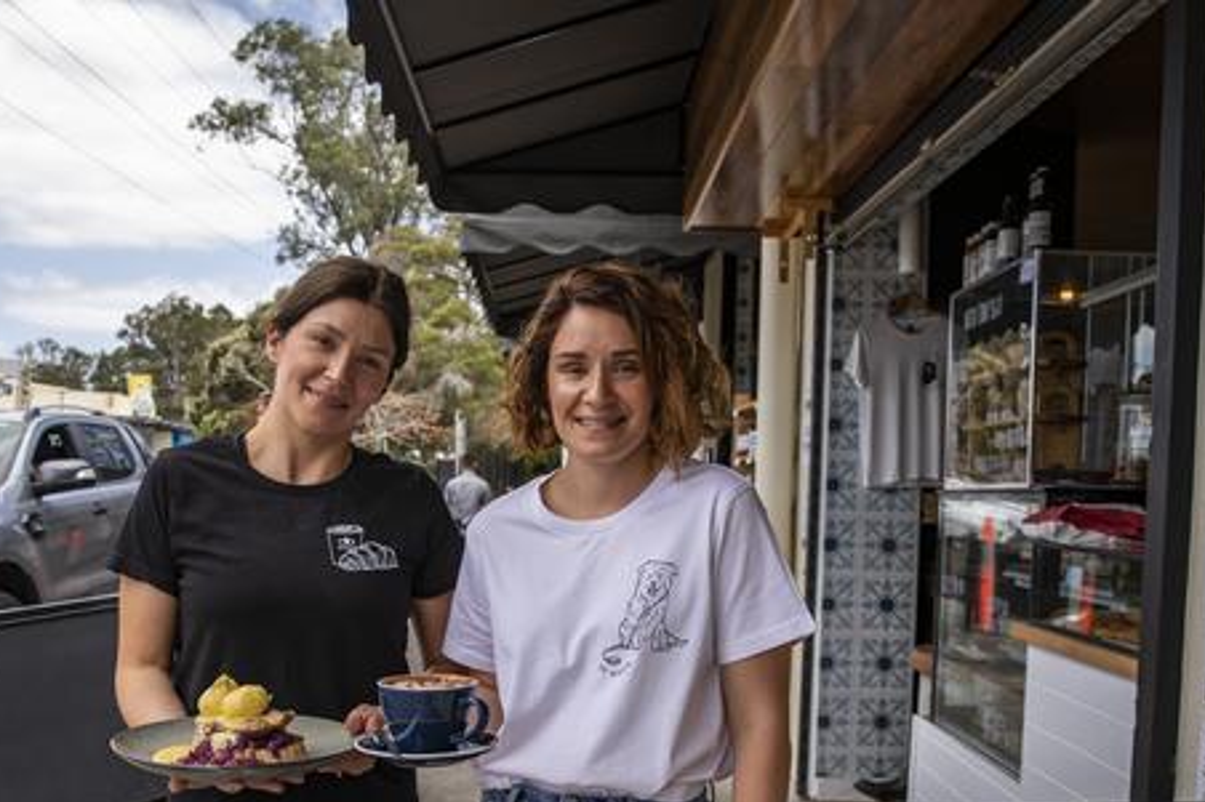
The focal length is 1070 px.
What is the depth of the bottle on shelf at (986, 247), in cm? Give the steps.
Opposite edges: (991, 221), (983, 276)
True size: about 22.6 cm
Size in pixels = sqrt((991 - 983)^2 + (276 - 221)^2) = 56 px
Depth = focal length * true size / size in pixels = 1070 * 22.6 / 56 = 431.8 cm
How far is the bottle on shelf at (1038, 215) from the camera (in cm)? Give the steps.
Opposite edges: (1037, 167), (1037, 249)
True size: about 30.8 cm
Size in pixels = 249 - 167 = 82 px
Depth = focal length * true size / size in pixels = 1070 * 30.8 / 82 = 401.9 cm
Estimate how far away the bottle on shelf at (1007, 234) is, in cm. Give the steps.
Opposite edges: (1011, 196), (998, 265)
True size: about 27.6 cm
Size in pixels = sqrt((1011 - 998)^2 + (265 - 196)^2) = 70 px
Depth = focal length * true size / size in pixels = 1070 * 27.6 / 70 = 421.9 cm
